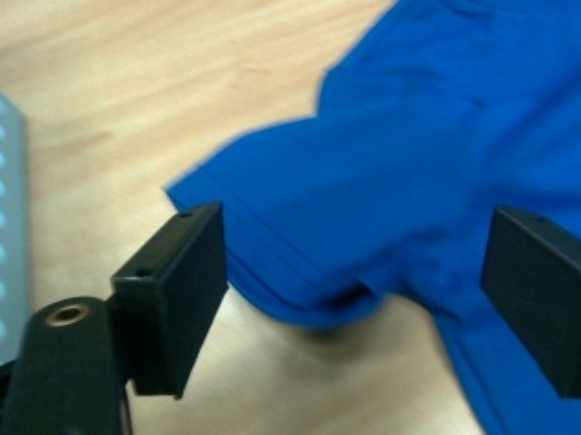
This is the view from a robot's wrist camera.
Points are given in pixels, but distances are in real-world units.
The point at (354, 281) lies at a distance from the point at (442, 236) of about 4 cm.
As far as I can tell, the point at (442, 236) is 16 cm from the camera.
The point at (109, 55) sits 23 cm from the camera.
